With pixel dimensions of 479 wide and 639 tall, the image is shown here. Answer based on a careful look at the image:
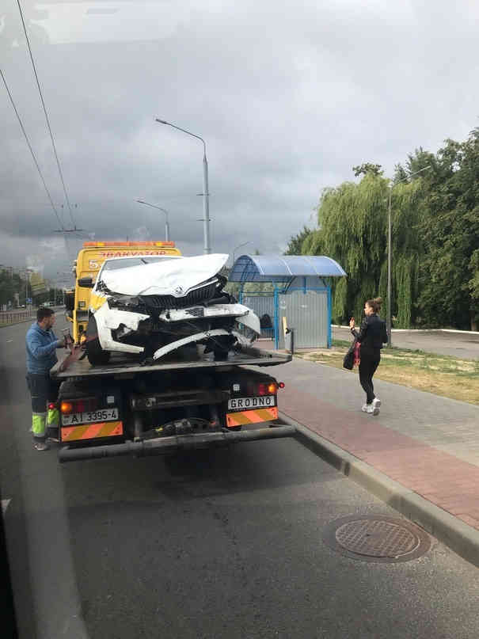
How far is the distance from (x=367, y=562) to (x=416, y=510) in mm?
844

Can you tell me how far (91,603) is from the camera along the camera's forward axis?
312cm

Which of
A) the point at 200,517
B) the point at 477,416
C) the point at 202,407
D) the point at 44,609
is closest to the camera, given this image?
the point at 44,609

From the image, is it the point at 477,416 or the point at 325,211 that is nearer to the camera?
the point at 477,416

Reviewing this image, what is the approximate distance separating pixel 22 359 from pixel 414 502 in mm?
15657

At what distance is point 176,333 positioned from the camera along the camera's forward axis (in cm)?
522

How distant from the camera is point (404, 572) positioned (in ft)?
11.3

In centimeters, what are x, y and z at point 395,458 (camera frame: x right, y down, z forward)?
(161, 143, 552)

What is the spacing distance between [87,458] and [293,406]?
4441 millimetres

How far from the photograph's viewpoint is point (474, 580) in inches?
132

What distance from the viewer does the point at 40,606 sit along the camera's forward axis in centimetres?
308

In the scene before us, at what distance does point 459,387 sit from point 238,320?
6.67 m

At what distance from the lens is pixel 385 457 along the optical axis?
220 inches

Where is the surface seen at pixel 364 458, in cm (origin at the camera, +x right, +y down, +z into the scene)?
(130, 144, 559)

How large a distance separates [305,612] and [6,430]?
6.20 metres

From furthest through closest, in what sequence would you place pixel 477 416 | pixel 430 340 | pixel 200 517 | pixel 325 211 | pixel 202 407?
1. pixel 325 211
2. pixel 430 340
3. pixel 477 416
4. pixel 202 407
5. pixel 200 517

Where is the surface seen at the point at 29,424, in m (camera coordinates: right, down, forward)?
(-3.19, 1.59, 8.15)

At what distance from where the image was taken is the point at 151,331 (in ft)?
16.9

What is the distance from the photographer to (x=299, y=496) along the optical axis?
4914 millimetres

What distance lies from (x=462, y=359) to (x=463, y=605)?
15.0 metres

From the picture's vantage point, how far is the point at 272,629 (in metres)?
2.85

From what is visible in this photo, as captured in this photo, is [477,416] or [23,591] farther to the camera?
[477,416]

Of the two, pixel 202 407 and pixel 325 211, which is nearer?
pixel 202 407
